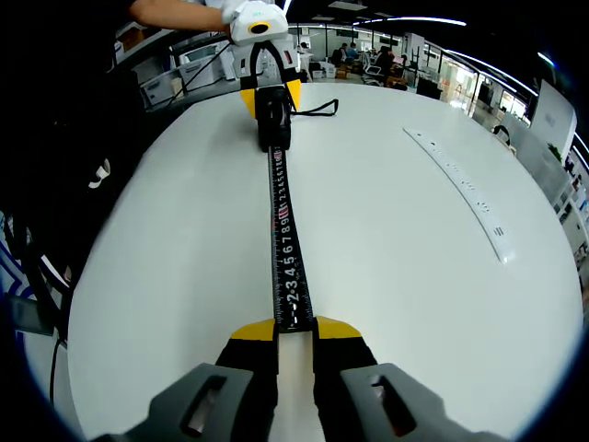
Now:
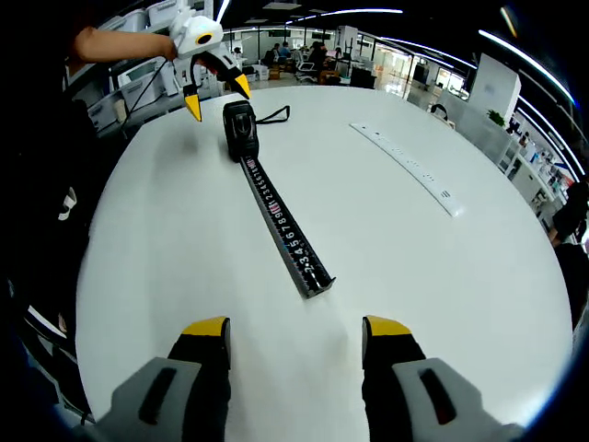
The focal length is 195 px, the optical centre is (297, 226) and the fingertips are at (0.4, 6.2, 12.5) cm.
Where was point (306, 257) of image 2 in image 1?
[295, 281]
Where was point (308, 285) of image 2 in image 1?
[283, 317]
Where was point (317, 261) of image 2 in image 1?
[305, 291]
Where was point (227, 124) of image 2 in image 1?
[258, 109]
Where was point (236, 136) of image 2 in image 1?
[266, 123]
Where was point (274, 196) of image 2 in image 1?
[287, 197]
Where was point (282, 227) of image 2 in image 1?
[282, 238]
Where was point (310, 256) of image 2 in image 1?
[300, 282]
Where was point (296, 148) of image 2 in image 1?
[336, 145]
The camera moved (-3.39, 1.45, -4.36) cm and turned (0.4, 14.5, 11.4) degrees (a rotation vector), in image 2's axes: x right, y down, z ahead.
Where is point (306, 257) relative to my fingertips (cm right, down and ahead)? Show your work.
In image 1: (295, 281)
Lens distortion: small
With the camera's turn undone = (295, 281) rotated by (-0.4, -14.5, -11.4) degrees = (256, 288)
Disparity in x = 256 − 306 = -50 px
Pixels from centre = 256 − 297 = -41 px
Depth = (focal length × move right − pixels from centre × move ahead) / disparity = (195 × (-3.39) − (-41) × (-4.36)) / (-50) = (-661.05 − 178.76) / (-50) = -839.81 / (-50) = 16.8 cm
Right of the camera = (x − centre x) × depth / focal length = (306 − 297) × 16.8 / 195 = 0.8 cm
Down from the camera = (y − centre y) × depth / focal length = (257 − 226) × 16.8 / 195 = 2.7 cm
Offset = (right, down, depth) − fingertips = (0.8, 2.7, 16.8) − (0.4, 6.2, 12.5) = (0.4, -3.5, 4.3) cm
If I closed now, would that point be between the fingertips? no
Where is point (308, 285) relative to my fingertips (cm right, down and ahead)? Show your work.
In image 1: (283, 317)
Lens distortion: small
With the camera's turn undone = (283, 317) rotated by (-0.4, -14.5, -11.4) degrees = (251, 328)
Disparity in x = 251 − 308 = -57 px
Pixels from centre = 251 − 297 = -46 px
Depth = (focal length × move right − pixels from centre × move ahead) / disparity = (195 × (-3.39) − (-46) × (-4.36)) / (-57) = (-661.05 − 200.56) / (-57) = -861.61 / (-57) = 15.1 cm
Right of the camera = (x − centre x) × depth / focal length = (308 − 297) × 15.1 / 195 = 0.9 cm
Down from the camera = (y − centre y) × depth / focal length = (285 − 226) × 15.1 / 195 = 4.6 cm
Offset = (right, down, depth) − fingertips = (0.9, 4.6, 15.1) − (0.4, 6.2, 12.5) = (0.5, -1.6, 2.6) cm
If I closed now, would that point be between the fingertips? no
